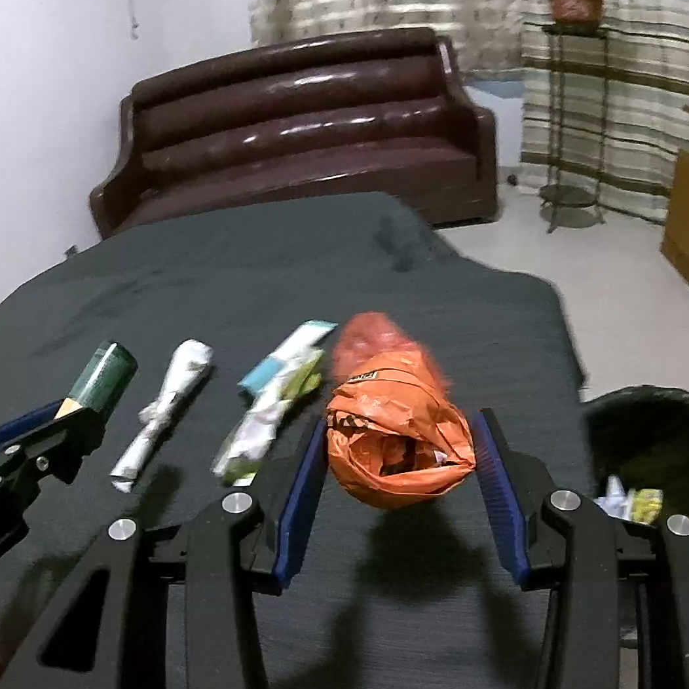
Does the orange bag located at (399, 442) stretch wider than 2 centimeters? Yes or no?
Yes
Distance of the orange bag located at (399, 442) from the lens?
Close to 11.0 centimeters.
